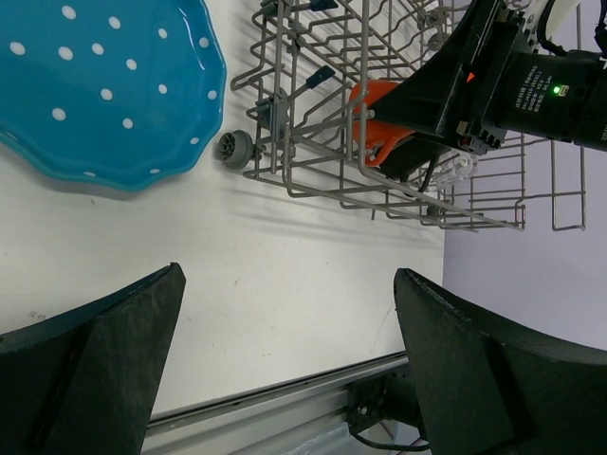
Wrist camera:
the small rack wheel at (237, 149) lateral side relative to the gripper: Left.
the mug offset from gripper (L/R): Right 0.08 metres.
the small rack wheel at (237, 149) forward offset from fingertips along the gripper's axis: 0.18 metres.
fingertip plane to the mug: 0.21 metres.
